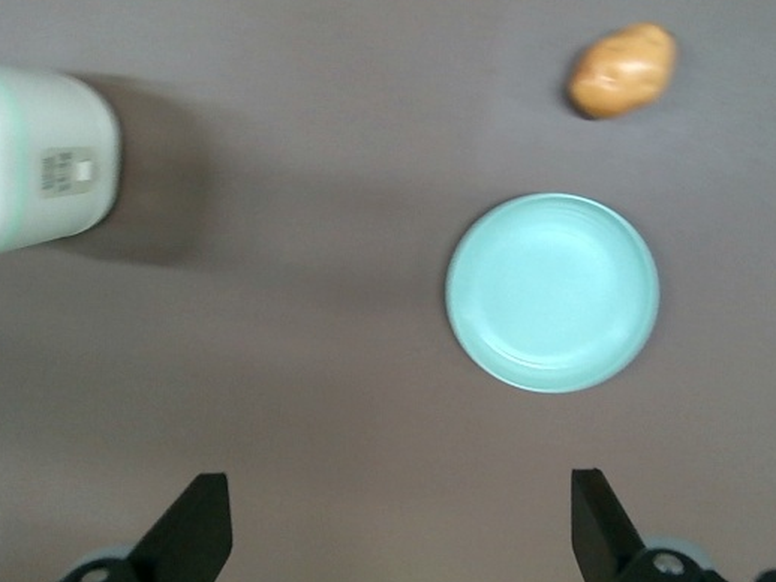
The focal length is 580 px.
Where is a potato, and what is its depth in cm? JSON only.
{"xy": [623, 71], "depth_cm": 48.2}
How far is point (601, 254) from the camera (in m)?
0.555
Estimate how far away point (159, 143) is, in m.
0.582
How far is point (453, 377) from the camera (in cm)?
60.5
